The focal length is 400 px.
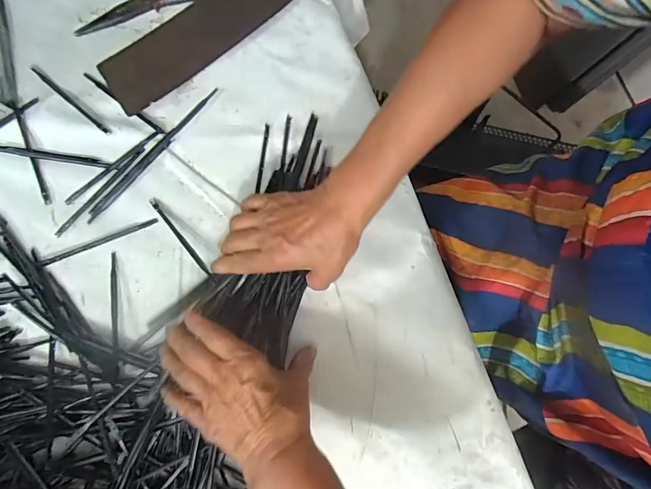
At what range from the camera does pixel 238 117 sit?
48.4cm

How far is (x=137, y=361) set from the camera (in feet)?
1.36

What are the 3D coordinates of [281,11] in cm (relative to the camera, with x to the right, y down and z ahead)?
(-5.6, -29.3, 50.9)

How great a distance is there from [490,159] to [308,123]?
690 millimetres

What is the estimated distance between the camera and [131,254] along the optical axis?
45.0 centimetres

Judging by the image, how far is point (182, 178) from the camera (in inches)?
18.33

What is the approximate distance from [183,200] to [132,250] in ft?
0.26

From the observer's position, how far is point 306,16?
1.668 ft

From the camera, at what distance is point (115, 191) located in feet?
1.52

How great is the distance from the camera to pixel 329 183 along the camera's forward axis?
0.36 metres

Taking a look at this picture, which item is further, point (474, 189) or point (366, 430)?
point (474, 189)

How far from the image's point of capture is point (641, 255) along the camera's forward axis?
20.5 centimetres

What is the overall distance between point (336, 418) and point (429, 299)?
155mm

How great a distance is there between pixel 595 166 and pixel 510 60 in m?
0.20

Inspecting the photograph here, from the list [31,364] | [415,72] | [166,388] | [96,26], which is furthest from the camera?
[96,26]

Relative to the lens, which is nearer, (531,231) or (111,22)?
(531,231)

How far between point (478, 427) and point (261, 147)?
0.37 m

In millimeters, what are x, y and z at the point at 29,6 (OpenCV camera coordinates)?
(-369, -296, 503)

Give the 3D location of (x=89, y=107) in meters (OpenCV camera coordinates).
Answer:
(-0.285, -0.165, 0.486)

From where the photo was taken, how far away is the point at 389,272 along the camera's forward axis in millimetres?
437

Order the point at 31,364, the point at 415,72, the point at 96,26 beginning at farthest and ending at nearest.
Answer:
the point at 96,26, the point at 31,364, the point at 415,72

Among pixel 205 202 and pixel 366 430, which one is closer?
pixel 366 430

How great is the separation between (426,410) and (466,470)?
2.55 inches
